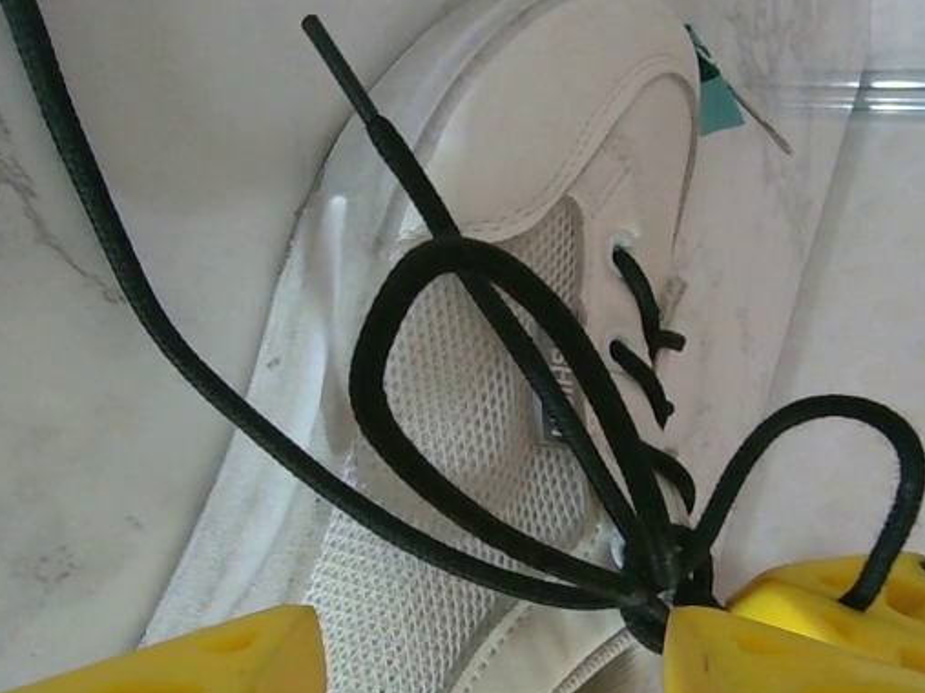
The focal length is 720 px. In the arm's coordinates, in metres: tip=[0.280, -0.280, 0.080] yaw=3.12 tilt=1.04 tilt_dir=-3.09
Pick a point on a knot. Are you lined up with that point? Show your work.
Knot: at (654, 584)
Where the gripper would land, going straight down: (162, 497)
Offset right in the image: about 0.027 m
Offset up in the image: about -0.003 m
Image right, in the arm's axes = (cos(yaw), sin(yaw)) = (cos(3.12), sin(3.12)) = (-1.000, 0.022)
Image up, in the arm's axes = (-sin(yaw), cos(yaw)) = (-0.022, -1.000)
Move = offset right * image right + offset up * image up = 0.027 * (-1.000, 0.022) + (-0.003) * (-0.022, -1.000) = (-0.027, 0.004) m
Target = tip + move = (0.280, -0.280) + (-0.027, 0.004) = (0.253, -0.276) m
Length of the move = sqrt((-0.027)^2 + 0.004^2) = 0.027 m
Lined up (within 0.02 m)? 0.027 >= 0.02, so no
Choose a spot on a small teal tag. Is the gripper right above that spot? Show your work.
Small teal tag: at (714, 99)
Where the gripper would land, going straight down: (162, 497)
Offset right in the image: about 0.246 m
Offset up in the image: about 0.059 m
Image right, in the arm's axes = (cos(yaw), sin(yaw)) = (cos(3.12), sin(3.12)) = (-1.000, 0.022)
Image up, in the arm's axes = (-sin(yaw), cos(yaw)) = (-0.022, -1.000)
Move = offset right * image right + offset up * image up = 0.246 * (-1.000, 0.022) + 0.059 * (-0.022, -1.000) = (-0.247, -0.054) m
Target = tip + move = (0.280, -0.280) + (-0.247, -0.054) = (0.033, -0.334) m
Length of the move = sqrt((-0.247)^2 + (-0.054)^2) = 0.253 m
Lined up (within 0.02 m)? 0.253 >= 0.02, so no
